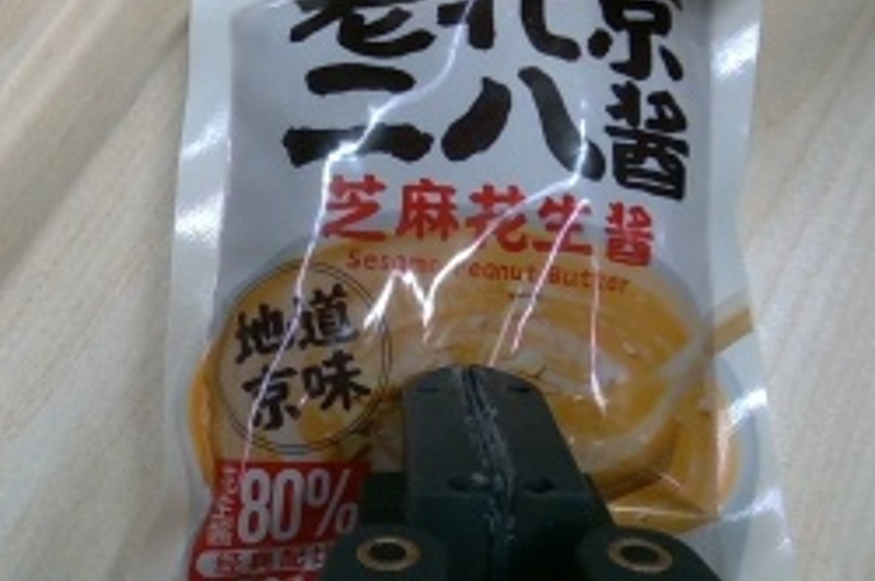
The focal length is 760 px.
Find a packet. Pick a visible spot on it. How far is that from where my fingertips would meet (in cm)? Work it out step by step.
Where the fingertips would meet: at (463, 435), depth ≈ 11.4 cm
Packet: at (467, 127), depth ≈ 10.3 cm
Forward = object depth - fingertip depth = 10.3 - 11.4 = -1.1 cm
Right of the fingertips ≈ 0.0 cm
Down from the fingertips ≈ -4.2 cm
Distance = sqrt(forward^2 + right^2 + down^2) = sqrt((-1.1)^2 + 0.0^2 + (-4.2)^2) = 4.3 cm
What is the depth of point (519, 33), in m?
0.106
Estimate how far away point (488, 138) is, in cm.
10.3
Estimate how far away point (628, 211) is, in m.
0.107
